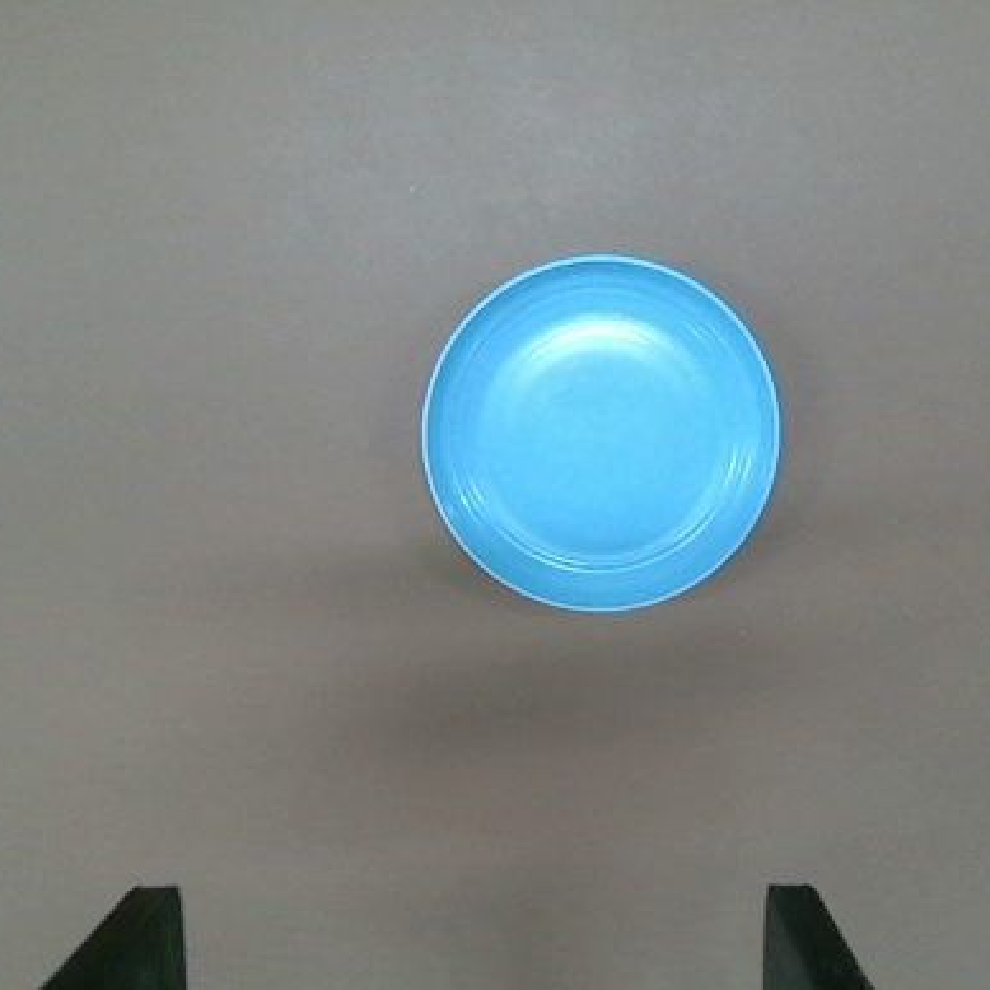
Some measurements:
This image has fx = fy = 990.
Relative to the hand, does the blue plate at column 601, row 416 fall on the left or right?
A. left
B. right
B.

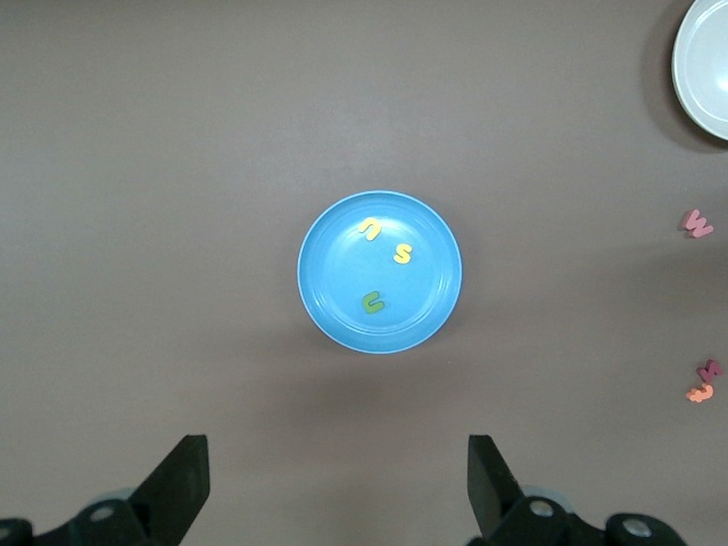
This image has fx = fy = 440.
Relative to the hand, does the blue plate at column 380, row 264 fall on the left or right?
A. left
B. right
B.

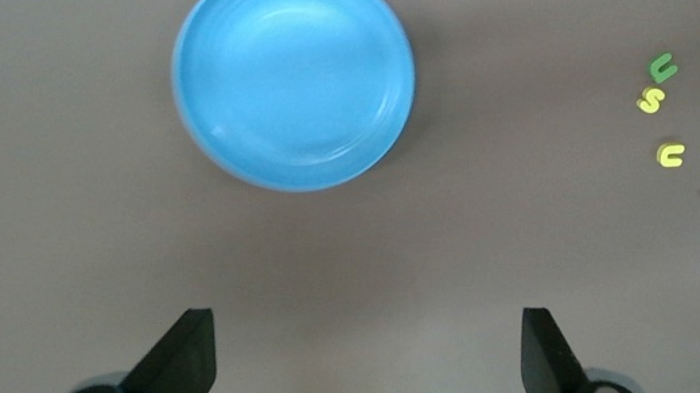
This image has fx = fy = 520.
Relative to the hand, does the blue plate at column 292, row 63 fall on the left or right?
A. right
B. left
B.

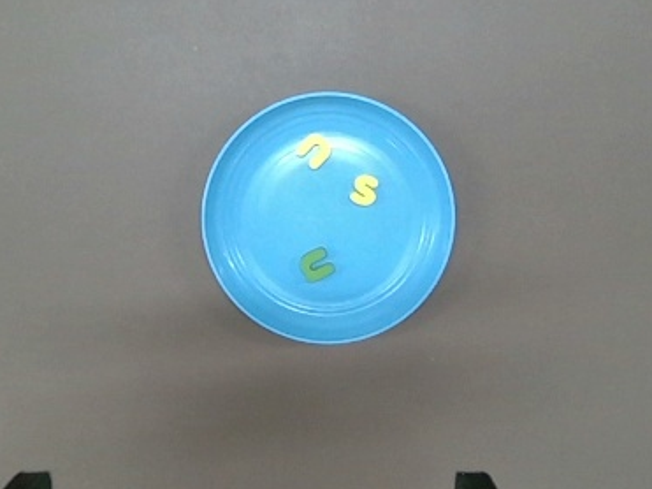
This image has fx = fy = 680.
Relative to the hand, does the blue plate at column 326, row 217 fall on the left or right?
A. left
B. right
B.

